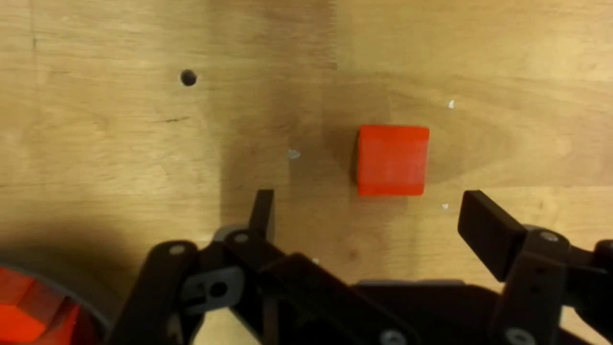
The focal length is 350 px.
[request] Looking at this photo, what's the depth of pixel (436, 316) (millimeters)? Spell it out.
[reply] Eighty-five millimetres
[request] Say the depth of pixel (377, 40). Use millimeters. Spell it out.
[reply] Two hundred twenty-one millimetres
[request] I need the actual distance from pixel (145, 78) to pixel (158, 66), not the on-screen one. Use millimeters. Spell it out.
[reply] Ten millimetres
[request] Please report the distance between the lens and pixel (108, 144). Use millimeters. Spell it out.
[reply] Two hundred one millimetres
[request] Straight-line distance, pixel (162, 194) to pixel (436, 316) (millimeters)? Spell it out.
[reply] One hundred seventy-two millimetres
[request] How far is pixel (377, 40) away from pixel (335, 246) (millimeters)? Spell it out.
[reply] One hundred thirty-three millimetres
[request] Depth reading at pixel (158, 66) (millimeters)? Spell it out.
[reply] Two hundred two millimetres
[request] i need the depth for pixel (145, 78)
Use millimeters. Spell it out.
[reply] Two hundred one millimetres
